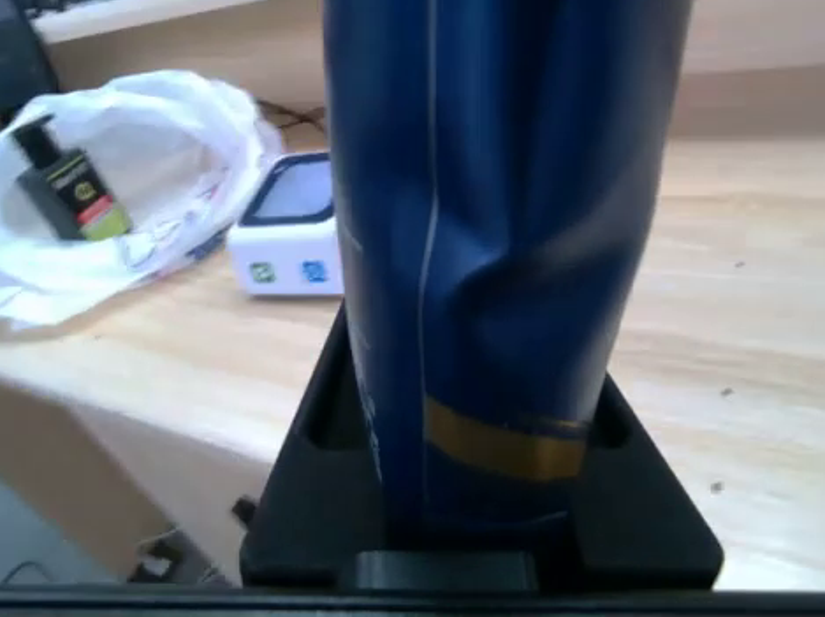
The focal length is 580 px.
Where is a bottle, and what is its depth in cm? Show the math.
Location: (62, 183)
Edge pixels: (35, 206), (92, 165)
Size in pixels = √((92 - 35)² + (206 - 165)²) = 70 px
True size ≈ 7.3 cm
Distance = focal length · true size / size in pixels = 580 · 7.3 / 70 = 60.5 cm
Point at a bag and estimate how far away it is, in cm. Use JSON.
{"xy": [175, 139], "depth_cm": 67.7}
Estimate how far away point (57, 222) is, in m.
0.563
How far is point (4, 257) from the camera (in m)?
0.542
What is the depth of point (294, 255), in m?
0.399
